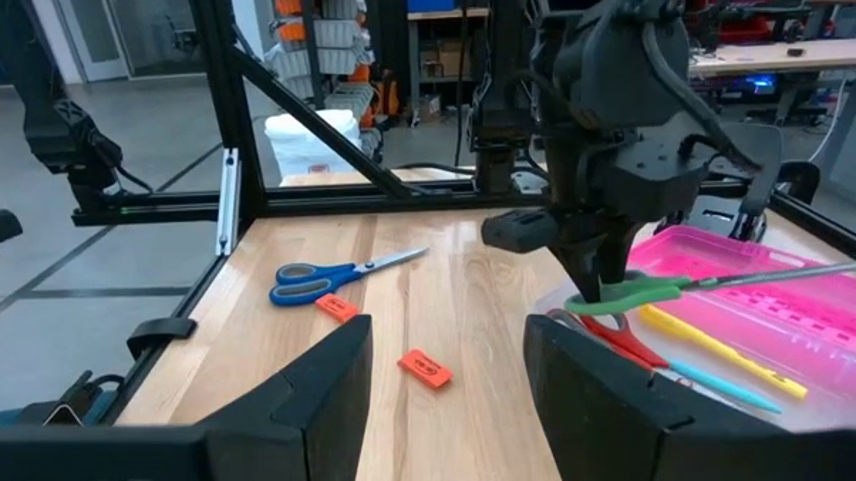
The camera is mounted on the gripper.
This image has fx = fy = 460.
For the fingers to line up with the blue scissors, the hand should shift 11.6 cm to the left.
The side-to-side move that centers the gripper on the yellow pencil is 21.6 cm to the right.
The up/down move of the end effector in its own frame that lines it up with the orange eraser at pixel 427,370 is 16.9 cm down.
